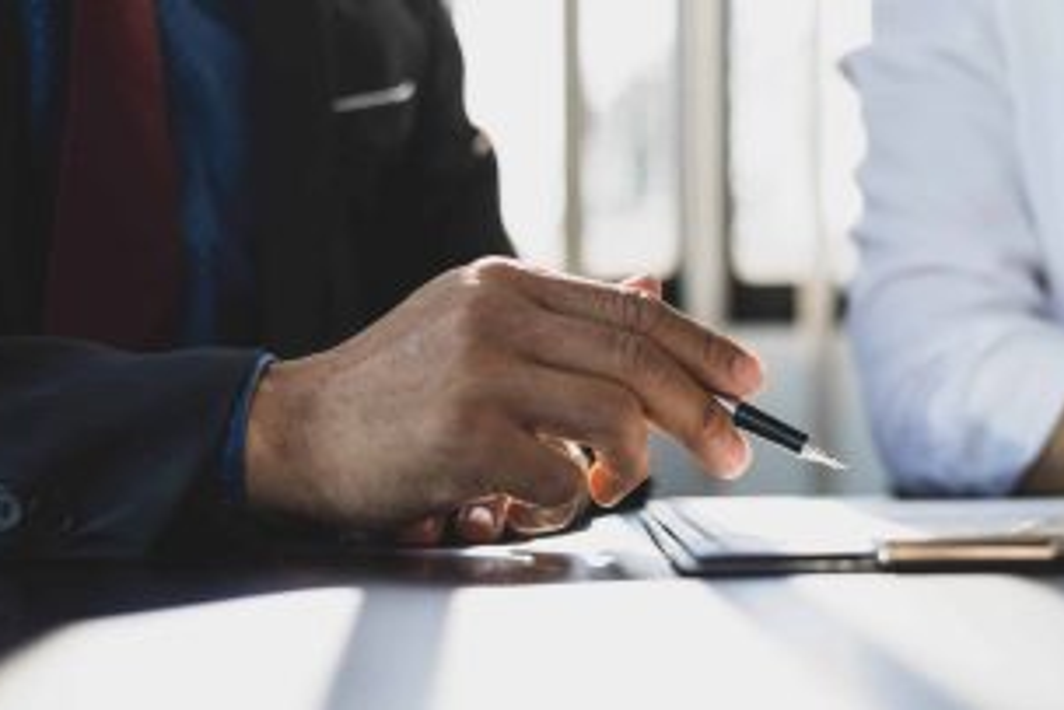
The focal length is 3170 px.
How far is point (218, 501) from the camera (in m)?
0.985
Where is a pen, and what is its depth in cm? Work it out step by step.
Position in the image: (778, 435)
Endpoints: (719, 400), (841, 470)
Size in the image = sqrt((841 - 719)^2 + (470 - 400)^2) = 141 px
Physical size: about 4.4 cm
Depth = focal length * physical size / size in the image = 3170 * 4.4 / 141 = 98.9 cm
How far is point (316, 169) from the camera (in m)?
1.291
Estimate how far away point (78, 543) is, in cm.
95.2
